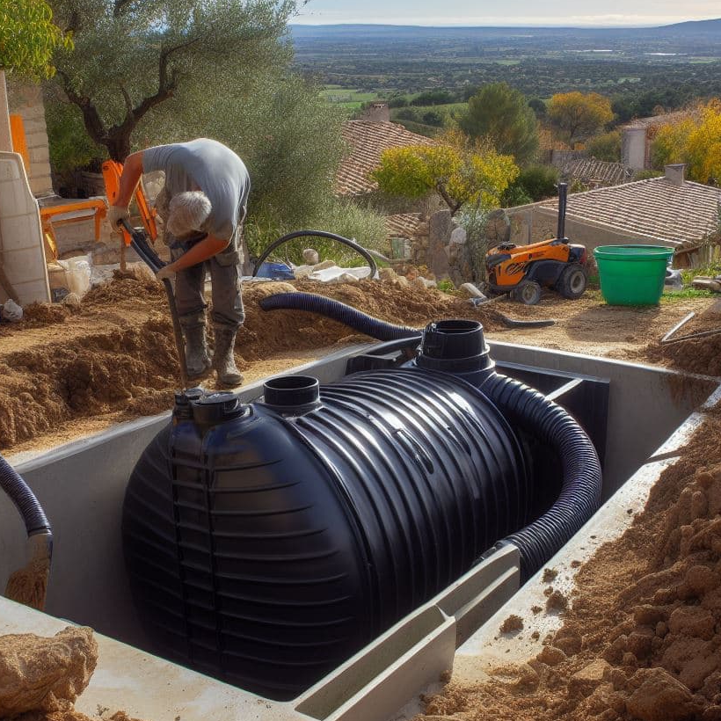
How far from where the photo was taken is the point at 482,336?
260 inches

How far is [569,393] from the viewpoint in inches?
286

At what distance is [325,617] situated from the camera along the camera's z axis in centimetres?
459

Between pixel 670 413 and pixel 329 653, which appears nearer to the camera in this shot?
pixel 329 653

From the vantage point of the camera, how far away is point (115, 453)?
18.9 ft

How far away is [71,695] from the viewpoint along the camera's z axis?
8.73 feet

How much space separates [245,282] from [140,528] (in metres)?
3.85

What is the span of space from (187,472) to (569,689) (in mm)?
2513

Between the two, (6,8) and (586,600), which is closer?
(586,600)

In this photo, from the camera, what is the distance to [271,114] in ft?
69.9

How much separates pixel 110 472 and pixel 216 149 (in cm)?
228

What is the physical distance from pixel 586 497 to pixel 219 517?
212 cm

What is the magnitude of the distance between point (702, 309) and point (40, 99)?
39.0 feet

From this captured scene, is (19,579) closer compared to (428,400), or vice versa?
(19,579)

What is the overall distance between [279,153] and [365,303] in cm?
1399

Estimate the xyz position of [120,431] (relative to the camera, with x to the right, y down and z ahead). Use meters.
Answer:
(-1.50, 0.44, 5.79)

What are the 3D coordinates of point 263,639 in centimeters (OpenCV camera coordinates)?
(-49, 142, 467)

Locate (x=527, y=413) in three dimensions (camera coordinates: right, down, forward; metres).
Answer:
(1.13, 0.36, 6.20)

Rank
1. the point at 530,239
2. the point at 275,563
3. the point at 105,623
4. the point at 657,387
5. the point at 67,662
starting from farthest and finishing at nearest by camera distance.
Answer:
the point at 530,239, the point at 657,387, the point at 105,623, the point at 275,563, the point at 67,662

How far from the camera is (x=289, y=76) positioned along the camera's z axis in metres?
21.9

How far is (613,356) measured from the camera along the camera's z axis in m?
7.66

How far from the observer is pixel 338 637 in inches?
182

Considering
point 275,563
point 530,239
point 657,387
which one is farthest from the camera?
point 530,239
